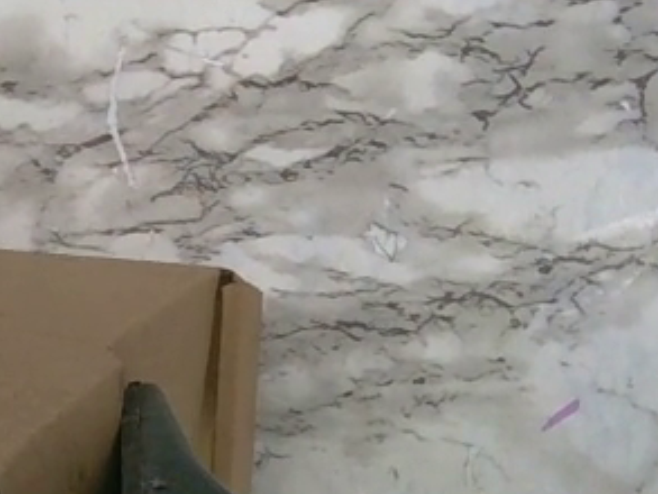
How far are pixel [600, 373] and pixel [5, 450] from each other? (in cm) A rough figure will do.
About 21 centimetres, straight-line.
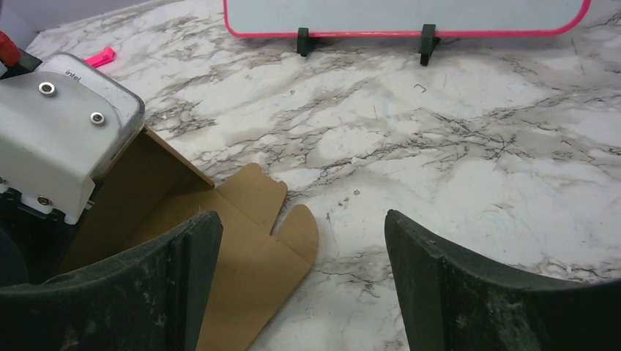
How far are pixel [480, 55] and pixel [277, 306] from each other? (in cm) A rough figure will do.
About 33 centimetres, straight-line.
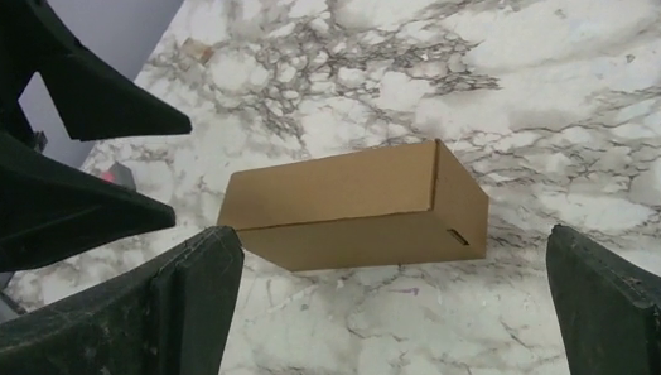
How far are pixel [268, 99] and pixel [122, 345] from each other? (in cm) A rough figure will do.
About 53 centimetres, straight-line.
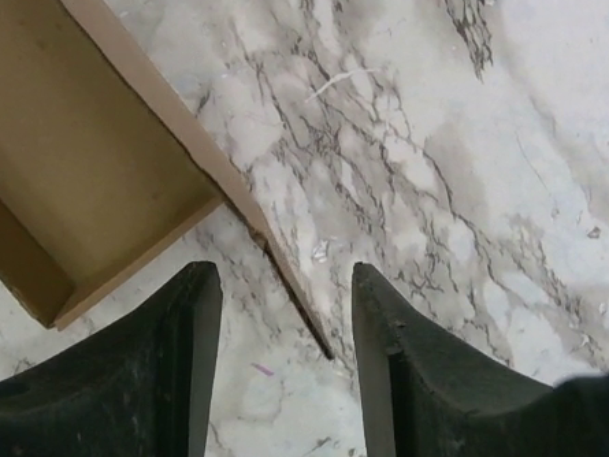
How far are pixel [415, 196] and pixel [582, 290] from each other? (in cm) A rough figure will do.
About 11 centimetres, straight-line.
